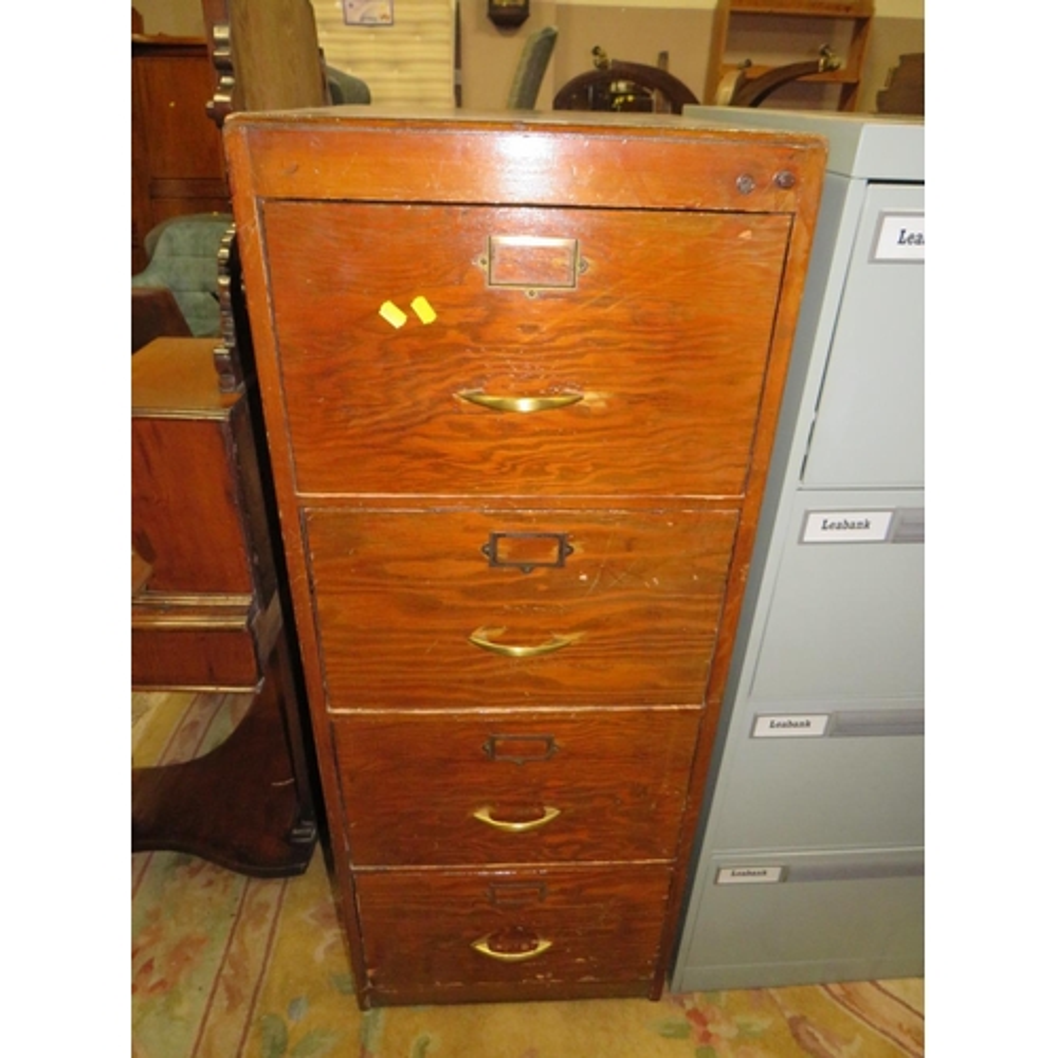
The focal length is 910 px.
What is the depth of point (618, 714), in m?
1.43
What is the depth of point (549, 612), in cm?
133.8
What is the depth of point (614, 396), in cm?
119.5
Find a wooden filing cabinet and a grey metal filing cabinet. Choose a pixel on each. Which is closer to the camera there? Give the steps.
Wooden filing cabinet: at (519, 508), depth ≈ 125.8 cm
Grey metal filing cabinet: at (830, 610), depth ≈ 141.6 cm
Comparison: 125.8 < 141.6
Answer: wooden filing cabinet
